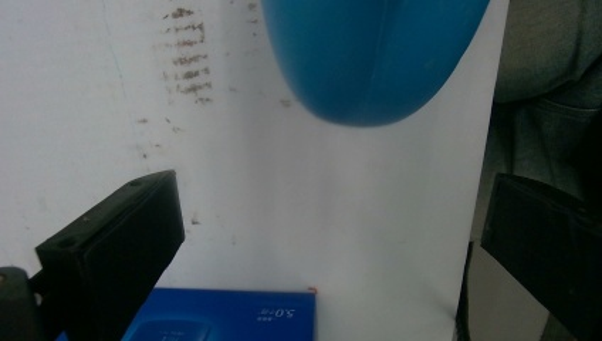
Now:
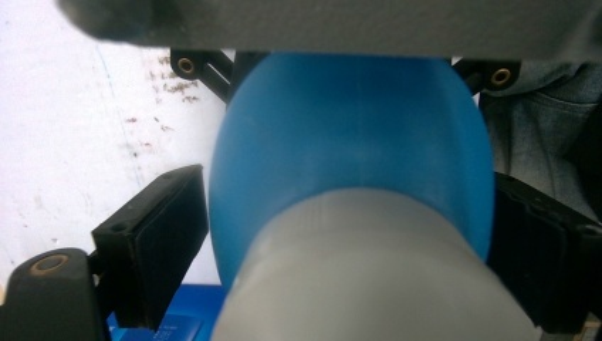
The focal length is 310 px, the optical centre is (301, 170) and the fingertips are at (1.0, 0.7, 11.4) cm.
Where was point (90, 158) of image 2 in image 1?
[98, 159]
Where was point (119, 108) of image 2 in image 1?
[131, 109]
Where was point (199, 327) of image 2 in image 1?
[207, 333]
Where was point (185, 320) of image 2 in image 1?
[193, 326]
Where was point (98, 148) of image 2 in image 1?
[107, 149]
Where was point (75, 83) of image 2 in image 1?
[86, 82]
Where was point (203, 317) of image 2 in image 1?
[210, 323]
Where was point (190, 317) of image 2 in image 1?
[197, 323]
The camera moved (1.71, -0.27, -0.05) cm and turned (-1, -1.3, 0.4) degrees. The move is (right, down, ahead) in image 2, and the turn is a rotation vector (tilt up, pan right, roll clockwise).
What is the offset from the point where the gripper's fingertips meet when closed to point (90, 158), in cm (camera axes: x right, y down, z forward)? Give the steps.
Same point in image 1: (98, 159)
Lens distortion: small
With the camera's turn undone = (98, 159) rotated by (1, 1.3, -0.4) degrees = (108, 155)
Shift in x = 108 - 90 = 18 px
Pixels from centre = 108 - 301 = -193 px
Depth = (focal length * move right - pixels from centre * move ahead) / shift = (310 * 1.71 - (-193) * (-0.05)) / 18 = (530.1 - 9.65) / 18 = 520.45 / 18 = 28.9 cm
Right of the camera ≈ -19.9 cm
Down from the camera ≈ -1.2 cm
Offset = (right, down, depth) - fingertips = (-19.9, -1.2, 28.9) - (1.0, 0.7, 11.4) = (-20.9, -1.9, 17.5) cm
Between the fingers? no
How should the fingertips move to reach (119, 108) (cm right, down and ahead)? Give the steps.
Same point in image 1: (131, 109)
Lens distortion: small
With the camera's turn undone = (131, 109) rotated by (1, 1.3, -0.4) degrees = (139, 105)
Shift in x = 139 - 119 = 20 px
Pixels from centre = 139 - 301 = -162 px
Depth = (focal length * move right - pixels from centre * move ahead) / shift = (310 * 1.71 - (-162) * (-0.05)) / 20 = (530.1 - 8.1) / 20 = 522 / 20 = 26.1 cm
Right of the camera = (x - centre x) * depth / focal length = (119 - 301) * 26.1 / 310 = -15.3 cm
Down from the camera = (y - centre y) * depth / focal length = (108 - 170) * 26.1 / 310 = -5.2 cm
Offset = (right, down, depth) - fingertips = (-15.3, -5.2, 26.1) - (1.0, 0.7, 11.4) = (-16.3, -5.9, 14.7) cm
Between the fingers? no
